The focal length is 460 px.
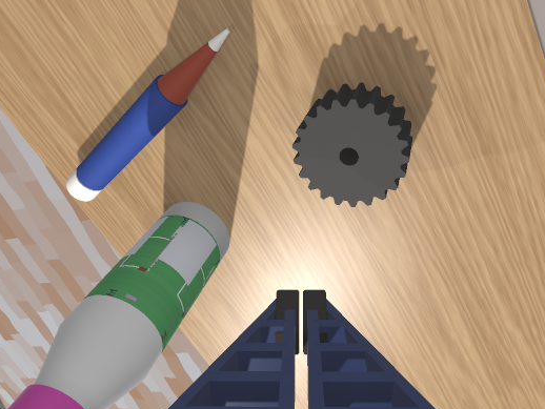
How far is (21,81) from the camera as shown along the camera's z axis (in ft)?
0.872

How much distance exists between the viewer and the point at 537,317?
241mm

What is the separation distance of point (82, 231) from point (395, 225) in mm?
207

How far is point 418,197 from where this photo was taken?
227 millimetres

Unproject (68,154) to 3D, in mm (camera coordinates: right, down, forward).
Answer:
(-121, -30, 283)

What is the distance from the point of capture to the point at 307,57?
0.686ft

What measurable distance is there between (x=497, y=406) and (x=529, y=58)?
0.709 ft

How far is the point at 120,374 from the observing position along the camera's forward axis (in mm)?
191

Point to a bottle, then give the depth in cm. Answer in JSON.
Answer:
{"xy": [117, 332], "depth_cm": 19.4}

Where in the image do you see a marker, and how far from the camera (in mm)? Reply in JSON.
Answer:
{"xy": [141, 122], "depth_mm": 233}

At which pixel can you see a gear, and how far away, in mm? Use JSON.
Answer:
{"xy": [359, 133], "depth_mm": 195}

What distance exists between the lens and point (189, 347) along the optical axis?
0.349m

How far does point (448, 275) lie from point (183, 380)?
0.777ft

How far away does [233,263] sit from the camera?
11.37 inches

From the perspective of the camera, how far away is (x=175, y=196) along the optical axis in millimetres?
275

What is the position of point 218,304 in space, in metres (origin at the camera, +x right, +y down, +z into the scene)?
(-0.036, 0.068, 0.313)
